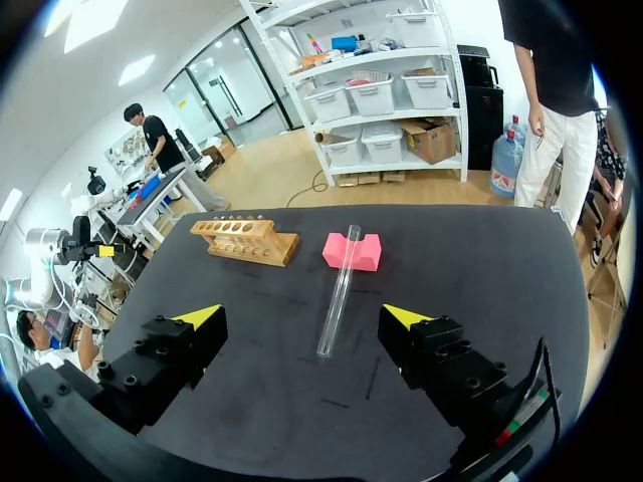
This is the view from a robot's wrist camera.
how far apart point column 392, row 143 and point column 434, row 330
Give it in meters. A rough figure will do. 1.5
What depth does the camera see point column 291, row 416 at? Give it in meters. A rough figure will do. 0.2
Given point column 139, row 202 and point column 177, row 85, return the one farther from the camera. point column 177, row 85
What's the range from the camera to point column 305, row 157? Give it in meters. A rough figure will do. 2.5
